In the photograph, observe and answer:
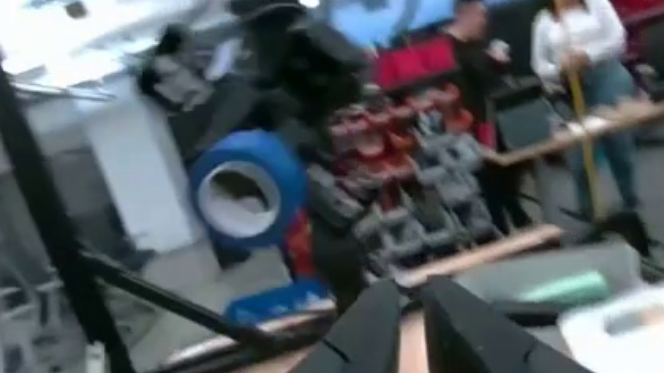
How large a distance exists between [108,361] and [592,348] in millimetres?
644

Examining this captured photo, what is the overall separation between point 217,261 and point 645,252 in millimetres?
4416

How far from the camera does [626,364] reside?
42.0 cm

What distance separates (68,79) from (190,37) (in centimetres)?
482.0

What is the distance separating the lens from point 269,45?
38.2cm

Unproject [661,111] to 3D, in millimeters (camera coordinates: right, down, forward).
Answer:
(1464, -335, 2206)

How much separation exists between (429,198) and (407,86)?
0.521m

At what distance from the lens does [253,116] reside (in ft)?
1.153

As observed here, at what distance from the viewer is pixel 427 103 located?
229.5 centimetres

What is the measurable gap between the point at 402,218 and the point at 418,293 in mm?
1605

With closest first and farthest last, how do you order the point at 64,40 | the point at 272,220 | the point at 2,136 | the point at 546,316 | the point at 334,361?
the point at 334,361, the point at 272,220, the point at 546,316, the point at 2,136, the point at 64,40

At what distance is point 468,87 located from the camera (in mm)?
2327

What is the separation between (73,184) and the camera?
4798 mm

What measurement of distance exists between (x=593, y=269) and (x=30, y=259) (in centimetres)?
429.0

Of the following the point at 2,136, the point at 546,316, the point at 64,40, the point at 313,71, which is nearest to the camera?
the point at 313,71

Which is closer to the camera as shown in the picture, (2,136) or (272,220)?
(272,220)

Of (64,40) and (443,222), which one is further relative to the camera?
(64,40)

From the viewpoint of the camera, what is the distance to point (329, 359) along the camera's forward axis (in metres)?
0.068

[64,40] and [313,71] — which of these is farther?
[64,40]

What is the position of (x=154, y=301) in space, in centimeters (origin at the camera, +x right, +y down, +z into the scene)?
(-25.6, 16.6, 74.7)

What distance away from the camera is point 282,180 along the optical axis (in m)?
0.274

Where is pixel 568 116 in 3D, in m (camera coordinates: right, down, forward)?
(1.154, -0.343, 2.456)

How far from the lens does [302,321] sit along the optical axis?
817mm
